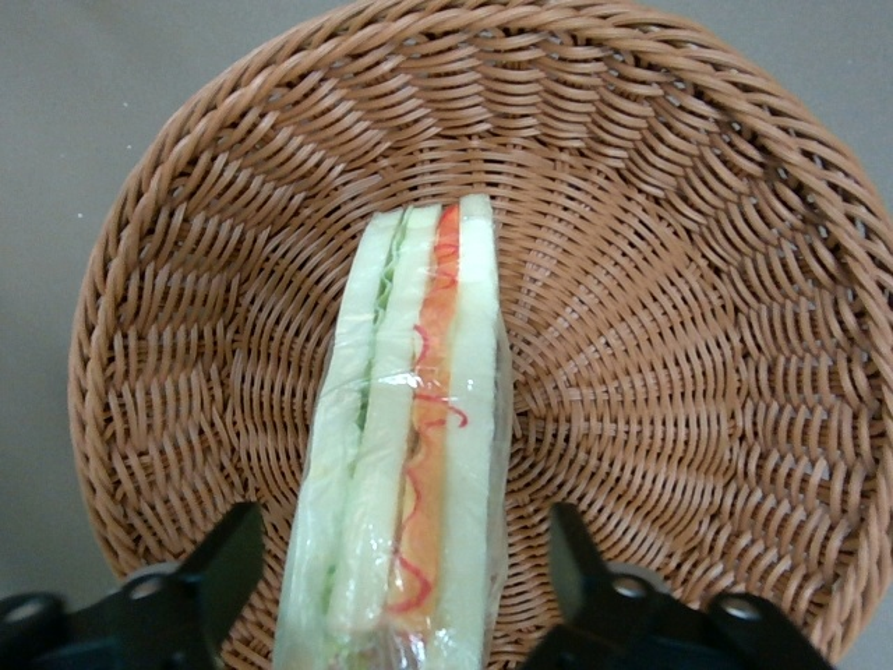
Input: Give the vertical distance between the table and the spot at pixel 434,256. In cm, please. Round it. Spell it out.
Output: six centimetres
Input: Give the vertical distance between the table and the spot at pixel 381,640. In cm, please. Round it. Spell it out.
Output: thirteen centimetres
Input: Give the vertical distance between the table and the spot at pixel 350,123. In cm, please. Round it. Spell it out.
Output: three centimetres
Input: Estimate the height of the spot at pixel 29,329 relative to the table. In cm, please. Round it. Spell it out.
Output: zero centimetres
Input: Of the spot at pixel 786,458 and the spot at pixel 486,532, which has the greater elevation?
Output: the spot at pixel 486,532
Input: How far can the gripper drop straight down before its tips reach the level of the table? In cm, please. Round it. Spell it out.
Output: eight centimetres
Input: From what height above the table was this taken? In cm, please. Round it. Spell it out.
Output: twenty-three centimetres
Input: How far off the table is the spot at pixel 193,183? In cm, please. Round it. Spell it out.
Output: five centimetres
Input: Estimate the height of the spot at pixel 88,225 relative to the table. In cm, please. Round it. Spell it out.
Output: zero centimetres
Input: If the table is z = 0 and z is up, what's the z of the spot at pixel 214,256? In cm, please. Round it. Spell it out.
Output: three centimetres
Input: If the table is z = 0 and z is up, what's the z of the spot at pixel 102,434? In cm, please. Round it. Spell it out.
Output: five centimetres
